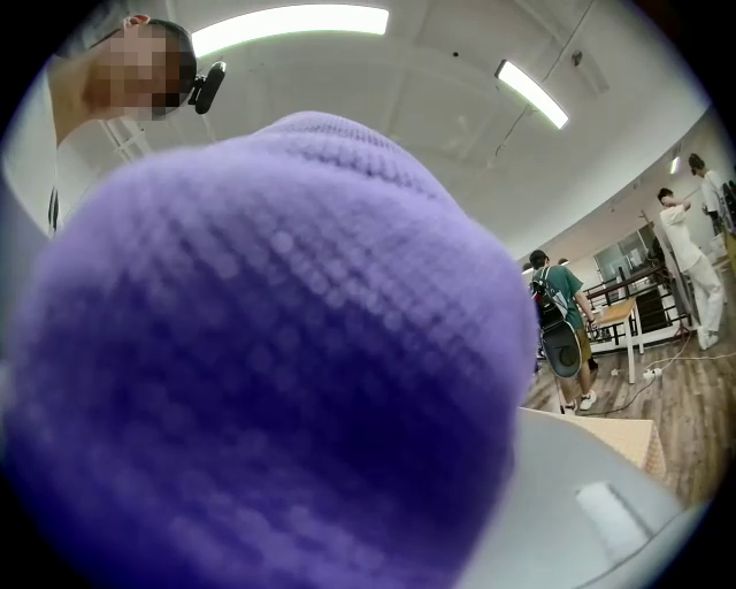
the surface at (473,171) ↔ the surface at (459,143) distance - 75 cm
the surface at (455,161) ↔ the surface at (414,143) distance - 88 cm
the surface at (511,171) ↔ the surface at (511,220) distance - 101 cm
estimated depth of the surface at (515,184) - 247 cm
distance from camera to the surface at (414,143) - 204 cm
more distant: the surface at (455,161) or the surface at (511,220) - the surface at (511,220)
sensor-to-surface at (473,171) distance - 255 cm
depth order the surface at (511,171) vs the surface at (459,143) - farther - the surface at (511,171)
